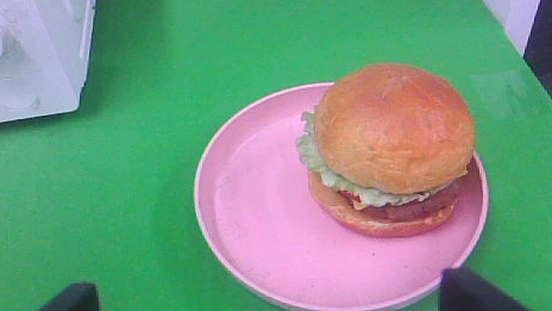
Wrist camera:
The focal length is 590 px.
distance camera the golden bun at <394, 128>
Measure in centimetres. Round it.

It's 37 centimetres away.

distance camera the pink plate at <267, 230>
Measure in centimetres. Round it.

It's 43 centimetres away.

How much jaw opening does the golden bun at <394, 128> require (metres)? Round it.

Best guess: 0.10 metres.

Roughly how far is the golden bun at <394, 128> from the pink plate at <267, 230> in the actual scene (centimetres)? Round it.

Close to 12 centimetres.

